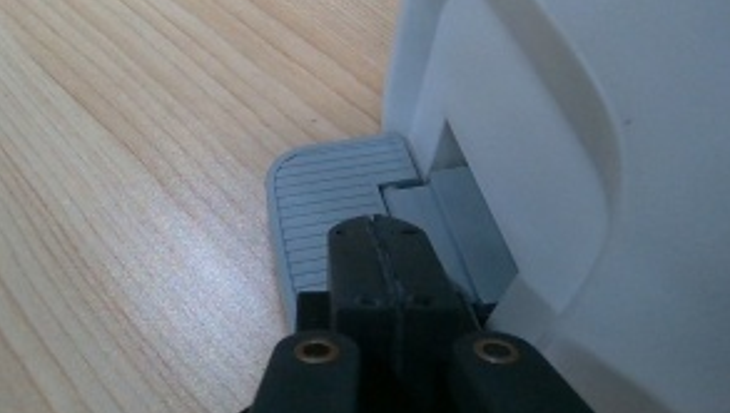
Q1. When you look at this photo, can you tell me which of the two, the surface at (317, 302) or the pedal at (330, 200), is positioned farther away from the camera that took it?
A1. Looks like the pedal at (330, 200).

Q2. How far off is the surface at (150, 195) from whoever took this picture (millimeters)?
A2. Looks like 138 mm.

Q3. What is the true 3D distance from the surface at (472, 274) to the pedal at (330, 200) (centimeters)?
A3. ~3.5 cm

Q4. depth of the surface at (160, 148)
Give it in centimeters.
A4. I'd estimate 14.9 cm.

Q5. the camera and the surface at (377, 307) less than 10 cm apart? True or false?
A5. true

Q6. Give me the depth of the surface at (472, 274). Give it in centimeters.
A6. It's about 10.1 cm away.

